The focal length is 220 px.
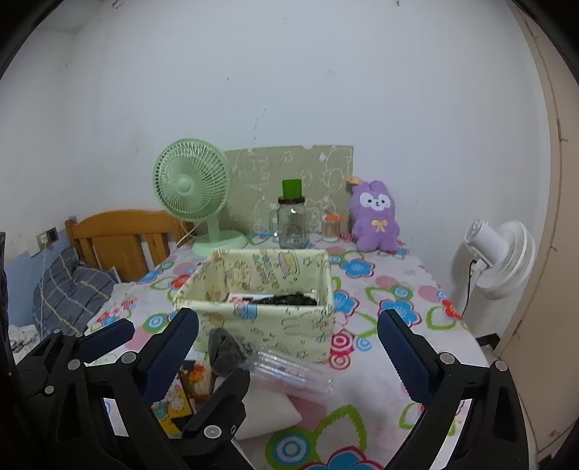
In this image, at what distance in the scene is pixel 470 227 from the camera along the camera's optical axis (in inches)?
21.99

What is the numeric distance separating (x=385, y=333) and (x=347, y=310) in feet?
0.90

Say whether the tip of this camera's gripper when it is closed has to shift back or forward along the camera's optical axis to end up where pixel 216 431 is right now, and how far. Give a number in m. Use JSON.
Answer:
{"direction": "back", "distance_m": 0.069}

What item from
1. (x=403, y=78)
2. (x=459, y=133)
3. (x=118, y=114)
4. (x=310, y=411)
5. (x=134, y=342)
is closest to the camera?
(x=310, y=411)

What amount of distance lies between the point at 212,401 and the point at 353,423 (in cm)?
19.1

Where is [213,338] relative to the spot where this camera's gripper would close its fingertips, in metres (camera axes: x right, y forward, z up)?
(-0.085, 0.098, -0.066)

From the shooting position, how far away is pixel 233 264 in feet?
1.26

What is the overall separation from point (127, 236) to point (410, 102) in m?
1.20

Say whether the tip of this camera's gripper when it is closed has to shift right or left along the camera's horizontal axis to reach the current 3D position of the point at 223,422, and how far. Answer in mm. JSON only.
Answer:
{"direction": "left", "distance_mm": 28}

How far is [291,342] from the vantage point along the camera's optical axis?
24.6 cm

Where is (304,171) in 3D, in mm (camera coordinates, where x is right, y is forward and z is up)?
(52, 659, 234)

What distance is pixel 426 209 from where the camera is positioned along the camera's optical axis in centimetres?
64.8

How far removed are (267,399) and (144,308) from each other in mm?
325

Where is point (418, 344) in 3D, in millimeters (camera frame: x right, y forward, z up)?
(54, 75, -40)

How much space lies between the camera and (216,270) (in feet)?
1.20

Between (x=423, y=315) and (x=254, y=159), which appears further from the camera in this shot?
(x=254, y=159)

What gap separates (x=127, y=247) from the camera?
0.81 meters

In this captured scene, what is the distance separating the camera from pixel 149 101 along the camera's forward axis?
585mm

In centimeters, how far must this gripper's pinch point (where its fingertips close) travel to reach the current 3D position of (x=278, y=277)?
25.2

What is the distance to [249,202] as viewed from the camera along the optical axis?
28.24 inches

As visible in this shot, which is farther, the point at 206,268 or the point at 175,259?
the point at 175,259

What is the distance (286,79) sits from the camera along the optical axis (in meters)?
0.54

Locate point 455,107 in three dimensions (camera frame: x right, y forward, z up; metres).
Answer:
(0.576, 0.483, 0.481)

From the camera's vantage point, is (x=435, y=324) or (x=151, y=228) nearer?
(x=435, y=324)

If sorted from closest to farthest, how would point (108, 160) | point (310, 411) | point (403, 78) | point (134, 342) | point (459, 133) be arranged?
point (310, 411) → point (134, 342) → point (403, 78) → point (459, 133) → point (108, 160)

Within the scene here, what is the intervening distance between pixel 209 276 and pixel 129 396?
0.30 m

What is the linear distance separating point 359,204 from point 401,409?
20.33 inches
